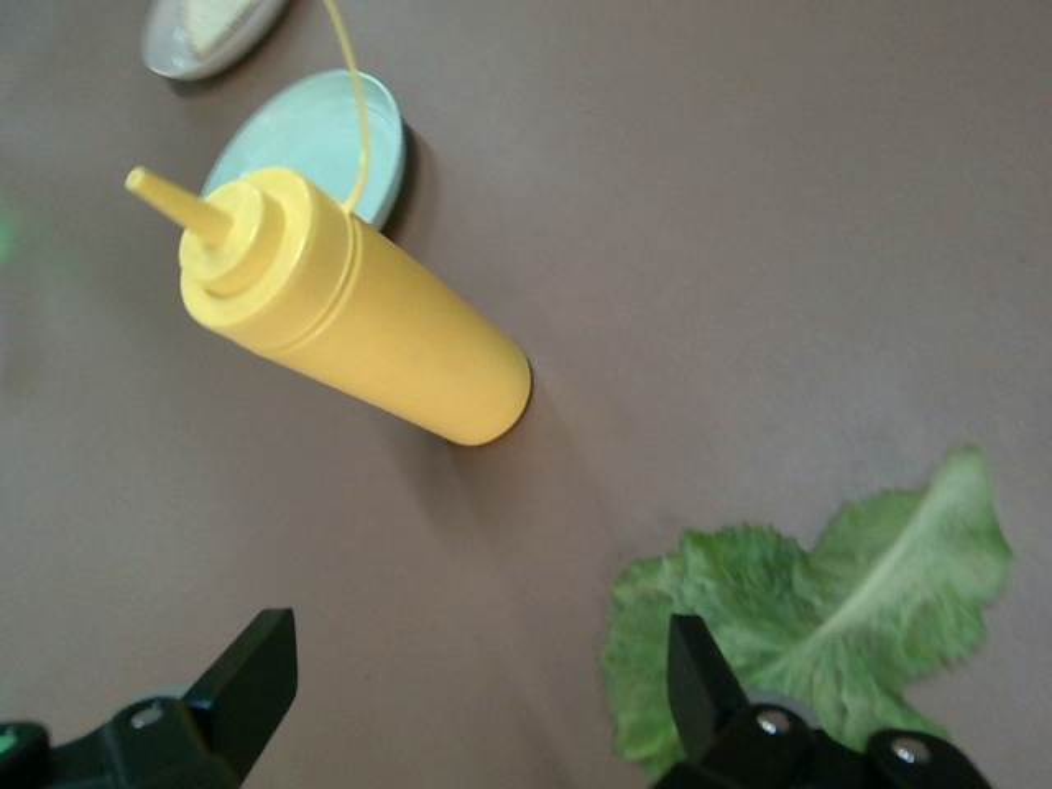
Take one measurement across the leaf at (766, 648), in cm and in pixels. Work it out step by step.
Physical span ≈ 15.3 cm
Edge pixels: (608, 697), (1004, 575)
Span in pixels = √((1004 − 608)² + (697 − 575)²) = 414 px
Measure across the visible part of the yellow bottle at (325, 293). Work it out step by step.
Physical span ≈ 5.9 cm
Edge pixels: (287, 367), (362, 223)
Span in pixels = √((362 − 287)² + (367 − 223)²) = 162 px
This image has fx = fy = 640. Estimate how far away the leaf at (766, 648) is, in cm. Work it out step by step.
Distance from the camera = focal length × physical span / span in pixels = 640 × 15.3 / 414 = 23.7 cm
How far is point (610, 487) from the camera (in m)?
0.302
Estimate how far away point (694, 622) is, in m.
0.139
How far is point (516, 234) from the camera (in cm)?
37.7
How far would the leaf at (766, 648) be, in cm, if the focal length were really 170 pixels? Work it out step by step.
Distance from the camera = focal length × physical span / span in pixels = 170 × 15.3 / 414 = 6.3 cm
